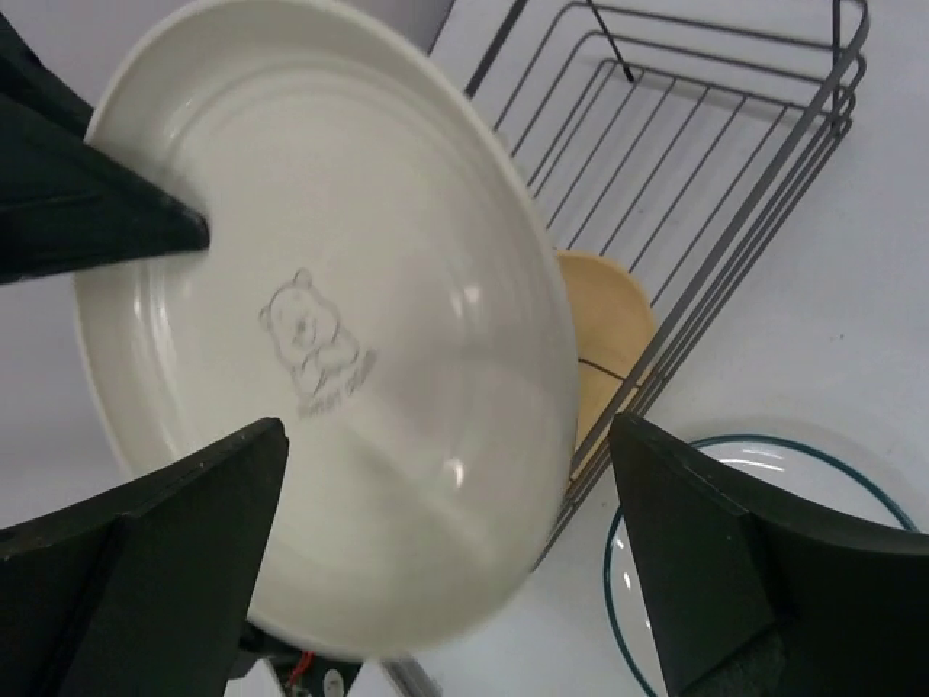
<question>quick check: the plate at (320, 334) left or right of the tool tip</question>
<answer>left</answer>
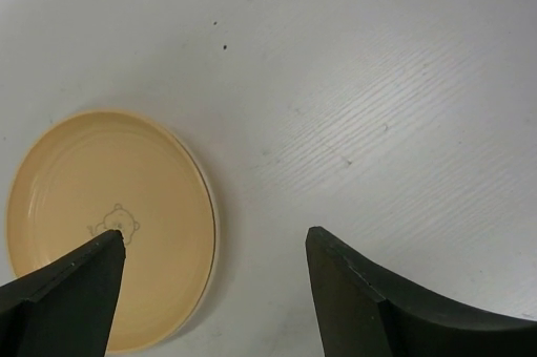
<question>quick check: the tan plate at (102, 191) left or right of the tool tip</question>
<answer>left</answer>
